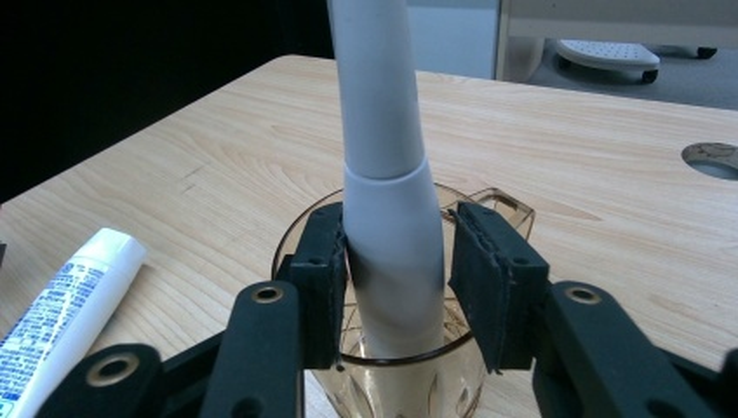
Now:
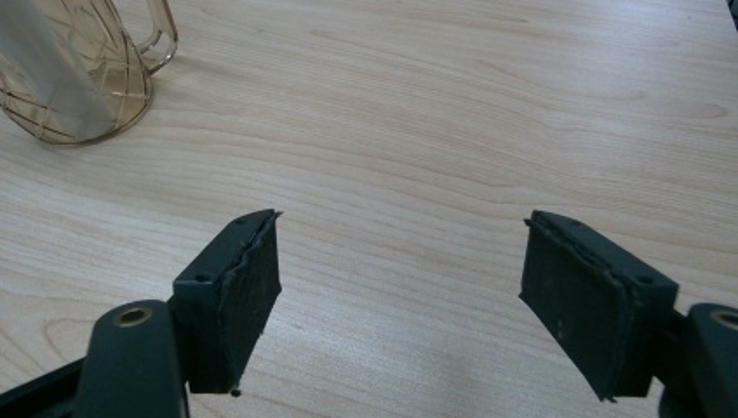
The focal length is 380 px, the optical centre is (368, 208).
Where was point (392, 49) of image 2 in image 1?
out of view
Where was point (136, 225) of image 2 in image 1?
out of view
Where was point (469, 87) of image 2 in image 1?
out of view
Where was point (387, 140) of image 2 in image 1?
out of view
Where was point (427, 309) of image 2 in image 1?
out of view
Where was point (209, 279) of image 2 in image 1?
on the gripper
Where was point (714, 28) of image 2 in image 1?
out of view
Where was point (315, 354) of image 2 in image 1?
out of view
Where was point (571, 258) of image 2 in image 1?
on the gripper
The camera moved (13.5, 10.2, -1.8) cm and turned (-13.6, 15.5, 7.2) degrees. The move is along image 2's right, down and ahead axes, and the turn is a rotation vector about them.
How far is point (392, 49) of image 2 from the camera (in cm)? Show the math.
Same point in image 1: out of view, so can't triangulate
Estimated depth ≈ 24.9 cm
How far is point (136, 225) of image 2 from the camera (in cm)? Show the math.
Same point in image 1: out of view, so can't triangulate
Estimated depth ≈ 17.6 cm
